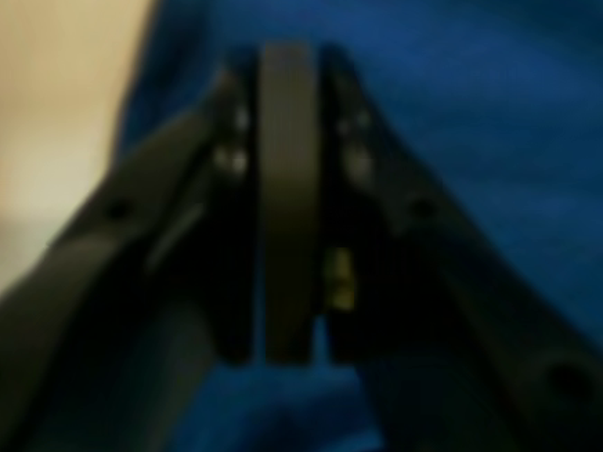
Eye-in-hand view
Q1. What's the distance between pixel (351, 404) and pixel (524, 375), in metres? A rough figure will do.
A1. 0.10 metres

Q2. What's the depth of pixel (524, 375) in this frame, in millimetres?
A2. 65 millimetres

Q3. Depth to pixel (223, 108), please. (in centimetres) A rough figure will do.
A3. 10 centimetres

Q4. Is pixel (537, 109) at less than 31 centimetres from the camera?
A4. yes

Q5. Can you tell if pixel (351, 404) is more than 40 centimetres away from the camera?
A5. no

